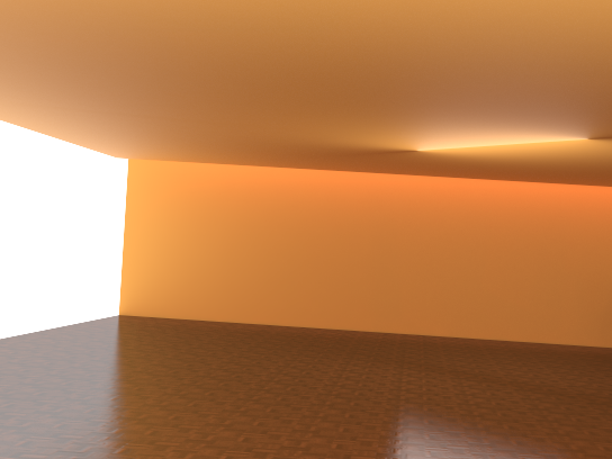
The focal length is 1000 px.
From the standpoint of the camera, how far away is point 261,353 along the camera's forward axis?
26.5 ft

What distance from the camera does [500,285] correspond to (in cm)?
1080

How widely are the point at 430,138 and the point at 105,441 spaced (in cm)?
370

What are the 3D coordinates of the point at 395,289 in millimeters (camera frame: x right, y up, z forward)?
(985, -662, 10920)

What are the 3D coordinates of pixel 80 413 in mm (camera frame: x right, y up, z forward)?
(-1099, -899, 4920)

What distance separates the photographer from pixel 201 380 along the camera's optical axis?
20.7 ft

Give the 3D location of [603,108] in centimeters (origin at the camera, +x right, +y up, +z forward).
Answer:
(158, 64, 524)

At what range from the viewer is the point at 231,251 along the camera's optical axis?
36.5 feet

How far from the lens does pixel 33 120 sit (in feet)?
25.5

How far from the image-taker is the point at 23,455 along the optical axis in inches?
155

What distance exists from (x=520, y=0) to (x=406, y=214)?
7.76 meters

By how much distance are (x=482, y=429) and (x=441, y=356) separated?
3.66 metres

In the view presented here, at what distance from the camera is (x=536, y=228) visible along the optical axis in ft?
35.3

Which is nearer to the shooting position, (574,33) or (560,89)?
(574,33)

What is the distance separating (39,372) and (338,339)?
4.05 m

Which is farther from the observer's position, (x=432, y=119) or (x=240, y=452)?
(x=432, y=119)

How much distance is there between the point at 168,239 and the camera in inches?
442

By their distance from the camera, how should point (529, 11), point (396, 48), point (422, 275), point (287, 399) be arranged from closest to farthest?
point (529, 11) < point (396, 48) < point (287, 399) < point (422, 275)

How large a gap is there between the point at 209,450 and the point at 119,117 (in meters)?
3.54

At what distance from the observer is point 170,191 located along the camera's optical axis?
1123cm

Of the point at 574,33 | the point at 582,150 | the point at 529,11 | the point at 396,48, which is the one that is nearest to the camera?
the point at 529,11

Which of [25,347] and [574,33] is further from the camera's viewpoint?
[25,347]

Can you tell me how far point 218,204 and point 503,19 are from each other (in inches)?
310
